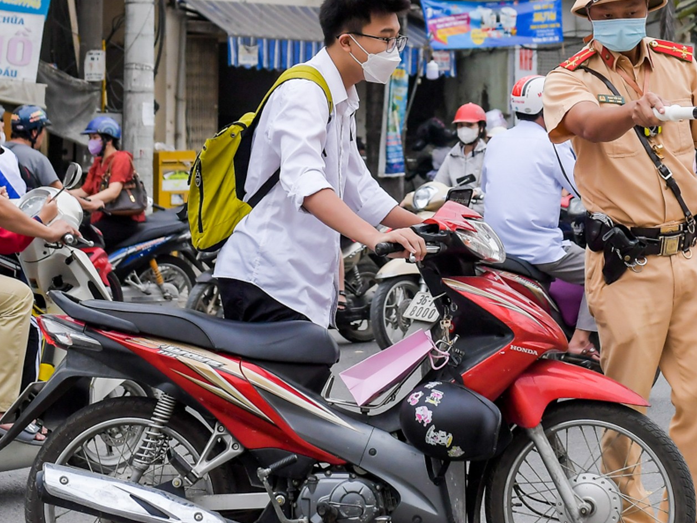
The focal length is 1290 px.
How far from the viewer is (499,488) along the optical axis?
12.6ft

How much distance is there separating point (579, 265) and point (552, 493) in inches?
114

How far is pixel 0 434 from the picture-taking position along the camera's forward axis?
525 cm

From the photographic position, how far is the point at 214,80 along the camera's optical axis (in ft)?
62.6

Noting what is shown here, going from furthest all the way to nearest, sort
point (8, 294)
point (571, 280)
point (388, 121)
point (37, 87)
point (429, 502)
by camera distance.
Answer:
1. point (388, 121)
2. point (37, 87)
3. point (571, 280)
4. point (8, 294)
5. point (429, 502)

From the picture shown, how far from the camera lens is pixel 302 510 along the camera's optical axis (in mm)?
3830

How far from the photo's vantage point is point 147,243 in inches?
416

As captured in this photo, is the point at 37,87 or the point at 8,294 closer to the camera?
the point at 8,294

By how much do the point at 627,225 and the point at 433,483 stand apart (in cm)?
108

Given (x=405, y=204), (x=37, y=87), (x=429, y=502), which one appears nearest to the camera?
(x=429, y=502)

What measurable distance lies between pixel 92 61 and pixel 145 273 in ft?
16.2

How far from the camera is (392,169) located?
1906cm

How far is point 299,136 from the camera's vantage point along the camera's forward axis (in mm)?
3831

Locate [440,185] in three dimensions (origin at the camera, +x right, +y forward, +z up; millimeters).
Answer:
(486, 6849, 404)

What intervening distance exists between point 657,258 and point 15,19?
10736 mm

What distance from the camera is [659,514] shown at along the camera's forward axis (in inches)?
150

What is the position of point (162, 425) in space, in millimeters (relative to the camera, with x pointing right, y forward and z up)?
(-556, 3903, -489)

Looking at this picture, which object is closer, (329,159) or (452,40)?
(329,159)

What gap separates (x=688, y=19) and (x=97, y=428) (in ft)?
60.1

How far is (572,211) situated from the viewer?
7256mm

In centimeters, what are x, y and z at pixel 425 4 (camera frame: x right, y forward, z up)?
(115, 1925, 383)

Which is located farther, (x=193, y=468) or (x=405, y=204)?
(x=405, y=204)

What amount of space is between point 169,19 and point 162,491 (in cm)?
1501
